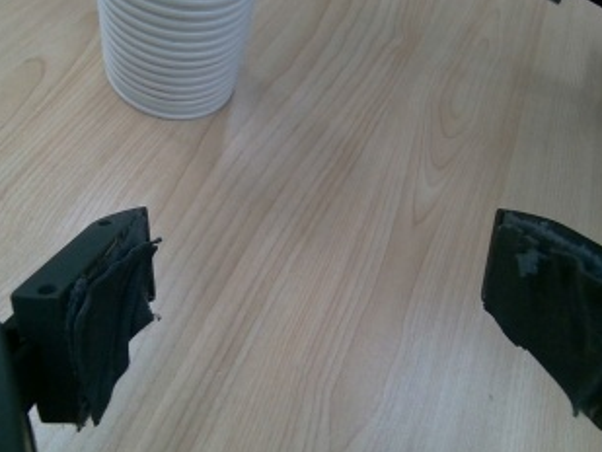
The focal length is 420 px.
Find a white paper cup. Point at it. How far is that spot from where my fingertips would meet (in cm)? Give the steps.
Where the fingertips would meet: at (314, 233), depth ≈ 11.2 cm
White paper cup: at (174, 34), depth ≈ 18.2 cm
Forward = object depth - fingertip depth = 18.2 - 11.2 = 7.0 cm
Right of the fingertips ≈ -5.4 cm
Down from the fingertips ≈ -8.5 cm
Total distance = √(forward² + right² + down²) = √(7.0² + (-5.4)² + (-8.5)²) = 12.3 cm
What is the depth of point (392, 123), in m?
0.27
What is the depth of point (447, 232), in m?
0.24
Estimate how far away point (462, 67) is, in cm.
31.2
